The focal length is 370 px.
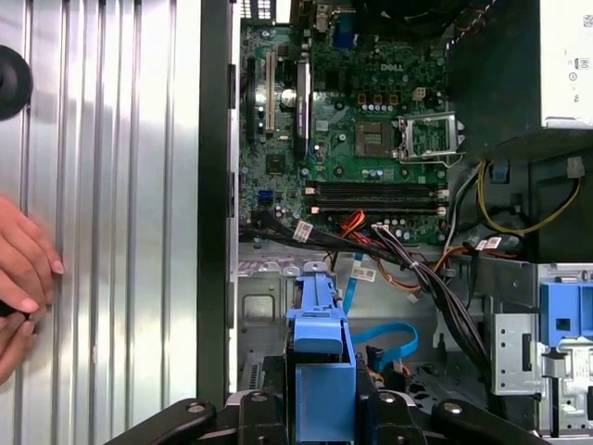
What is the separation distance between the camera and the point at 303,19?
15.18 inches

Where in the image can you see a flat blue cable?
(410, 344)

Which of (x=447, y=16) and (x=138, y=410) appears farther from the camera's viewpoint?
(x=138, y=410)

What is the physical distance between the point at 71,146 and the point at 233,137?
262mm

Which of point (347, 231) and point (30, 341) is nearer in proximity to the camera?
point (347, 231)

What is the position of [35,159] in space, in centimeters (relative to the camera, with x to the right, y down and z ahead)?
(-29.1, -7.5, 40.8)

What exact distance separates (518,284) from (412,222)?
5.25 inches

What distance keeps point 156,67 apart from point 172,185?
13.9 centimetres

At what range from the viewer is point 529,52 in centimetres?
29.8

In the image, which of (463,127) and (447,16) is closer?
(447,16)

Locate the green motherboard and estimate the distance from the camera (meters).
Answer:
(371,121), 0.414 meters

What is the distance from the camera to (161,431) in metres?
0.092

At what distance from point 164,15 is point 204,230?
12.44 inches

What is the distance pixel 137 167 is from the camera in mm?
415

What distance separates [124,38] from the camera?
418mm

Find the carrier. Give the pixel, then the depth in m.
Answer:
(319, 357), 0.129 m

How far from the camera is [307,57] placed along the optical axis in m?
0.348

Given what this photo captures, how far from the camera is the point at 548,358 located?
0.890ft

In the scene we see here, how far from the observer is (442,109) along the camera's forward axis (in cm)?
41.7

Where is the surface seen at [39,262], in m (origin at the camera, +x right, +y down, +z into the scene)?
(-0.267, 0.038, 0.381)
